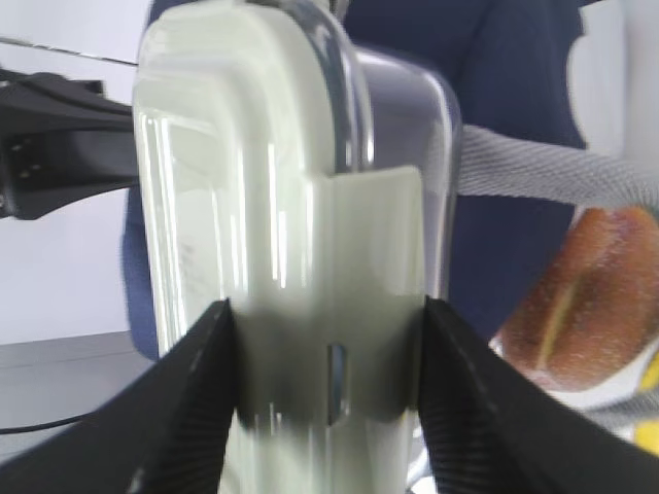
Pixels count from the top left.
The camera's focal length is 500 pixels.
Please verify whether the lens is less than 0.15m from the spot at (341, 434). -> Yes
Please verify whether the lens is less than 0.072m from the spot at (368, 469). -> No
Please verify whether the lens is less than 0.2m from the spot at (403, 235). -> Yes
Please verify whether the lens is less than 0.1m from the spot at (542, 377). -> No
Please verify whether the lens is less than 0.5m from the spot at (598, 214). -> Yes
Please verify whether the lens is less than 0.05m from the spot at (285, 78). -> No
